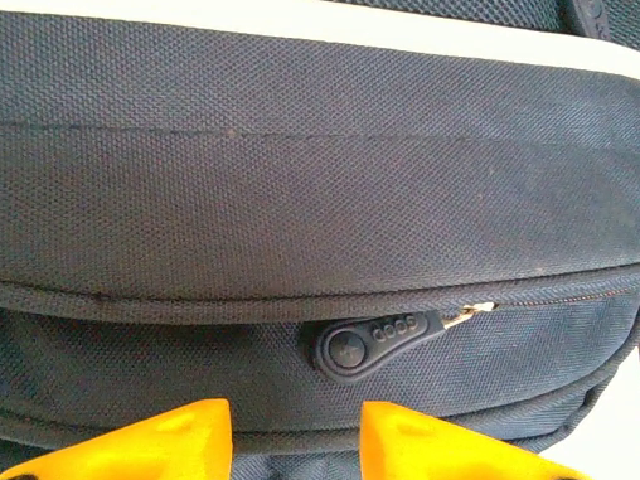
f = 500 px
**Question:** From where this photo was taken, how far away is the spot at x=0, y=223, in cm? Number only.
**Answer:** 10.1

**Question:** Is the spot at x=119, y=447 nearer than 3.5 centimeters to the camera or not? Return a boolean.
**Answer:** False

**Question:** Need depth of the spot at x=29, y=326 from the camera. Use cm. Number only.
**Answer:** 11.3

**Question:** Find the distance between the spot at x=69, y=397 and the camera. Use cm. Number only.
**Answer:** 11.4

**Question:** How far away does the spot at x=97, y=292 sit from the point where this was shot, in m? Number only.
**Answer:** 0.105

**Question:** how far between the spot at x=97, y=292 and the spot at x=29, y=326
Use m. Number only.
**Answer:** 0.023

